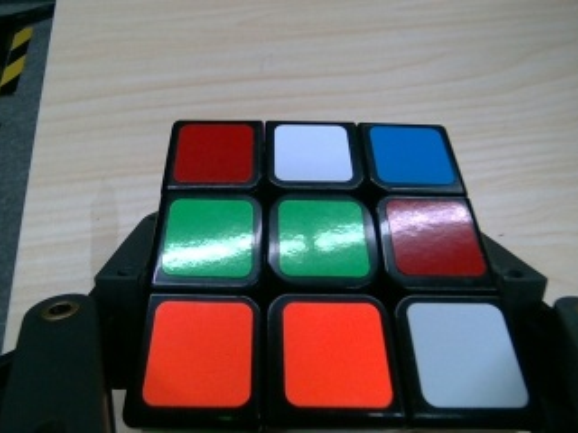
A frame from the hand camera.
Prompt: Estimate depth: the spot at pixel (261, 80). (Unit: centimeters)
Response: 19.7 centimeters

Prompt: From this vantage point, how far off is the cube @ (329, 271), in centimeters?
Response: 6.1 centimeters

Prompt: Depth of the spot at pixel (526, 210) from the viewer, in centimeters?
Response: 16.4 centimeters

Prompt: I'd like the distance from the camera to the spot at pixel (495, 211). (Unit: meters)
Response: 0.162 meters

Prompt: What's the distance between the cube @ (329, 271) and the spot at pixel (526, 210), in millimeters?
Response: 137 millimeters

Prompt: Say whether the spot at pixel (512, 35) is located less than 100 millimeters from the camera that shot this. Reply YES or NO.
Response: NO

